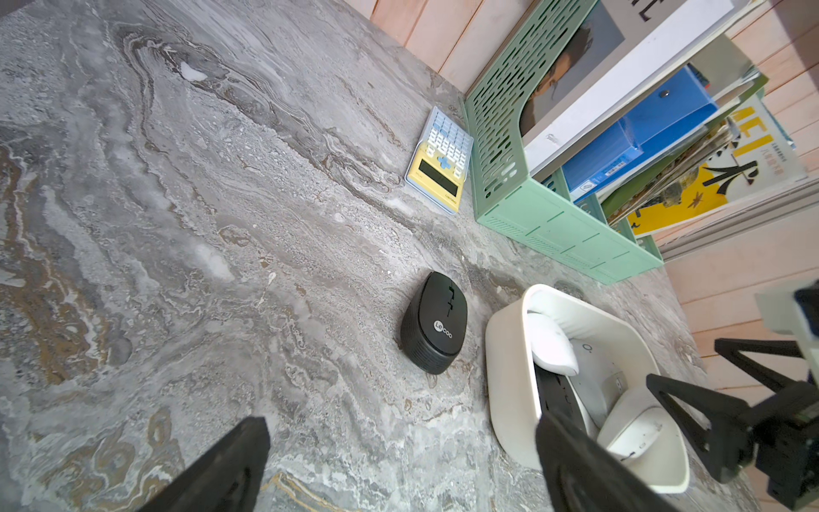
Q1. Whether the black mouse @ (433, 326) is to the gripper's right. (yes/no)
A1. Yes.

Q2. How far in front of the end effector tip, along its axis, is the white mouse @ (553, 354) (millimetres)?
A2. 153 mm.

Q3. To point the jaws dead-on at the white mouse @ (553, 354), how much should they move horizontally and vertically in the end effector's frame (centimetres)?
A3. Right 15.0 cm / down 11.7 cm.

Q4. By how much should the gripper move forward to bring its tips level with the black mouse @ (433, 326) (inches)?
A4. 5.3 in.

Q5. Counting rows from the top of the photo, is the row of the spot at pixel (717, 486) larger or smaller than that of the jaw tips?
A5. Larger.

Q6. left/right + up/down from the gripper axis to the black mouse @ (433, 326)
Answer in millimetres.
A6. Right 27 mm / down 69 mm.

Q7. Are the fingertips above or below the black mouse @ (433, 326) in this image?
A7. Below.

